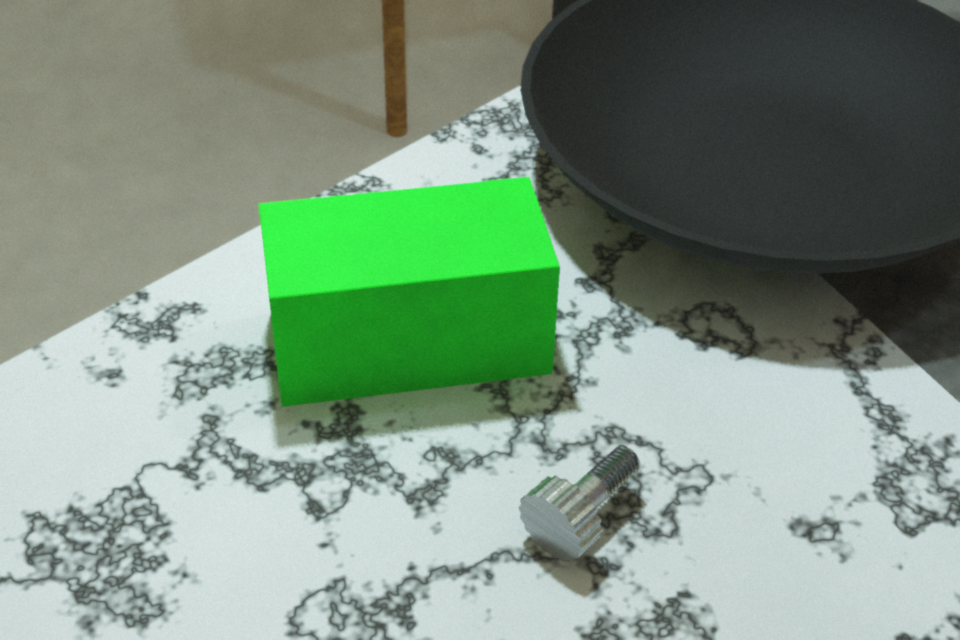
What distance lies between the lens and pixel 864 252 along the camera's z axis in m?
0.369

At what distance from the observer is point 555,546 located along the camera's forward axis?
33.0 centimetres

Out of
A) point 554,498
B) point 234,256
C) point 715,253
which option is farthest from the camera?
point 234,256

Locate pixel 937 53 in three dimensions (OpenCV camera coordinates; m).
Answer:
(0.148, -0.086, 0.455)

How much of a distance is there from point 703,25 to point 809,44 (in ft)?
0.119

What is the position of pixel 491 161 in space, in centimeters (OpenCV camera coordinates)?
(0.4, -5.0, 44.7)

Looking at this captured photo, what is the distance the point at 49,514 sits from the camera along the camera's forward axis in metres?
0.340

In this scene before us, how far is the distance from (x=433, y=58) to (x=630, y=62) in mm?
1575

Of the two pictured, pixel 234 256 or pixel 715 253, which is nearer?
pixel 715 253

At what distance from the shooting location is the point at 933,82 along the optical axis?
453mm

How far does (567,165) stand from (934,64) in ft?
0.468

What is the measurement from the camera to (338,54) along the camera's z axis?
201.4cm

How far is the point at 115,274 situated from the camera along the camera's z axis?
1.660m

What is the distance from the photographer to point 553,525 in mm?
325

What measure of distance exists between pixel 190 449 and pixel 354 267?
2.47 inches

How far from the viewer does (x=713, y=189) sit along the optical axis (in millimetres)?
431

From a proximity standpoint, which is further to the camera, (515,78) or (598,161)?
(515,78)

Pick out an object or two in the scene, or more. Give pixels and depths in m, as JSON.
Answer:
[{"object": "bolt", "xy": [573, 507], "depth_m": 0.321}, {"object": "block", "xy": [409, 289], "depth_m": 0.347}]
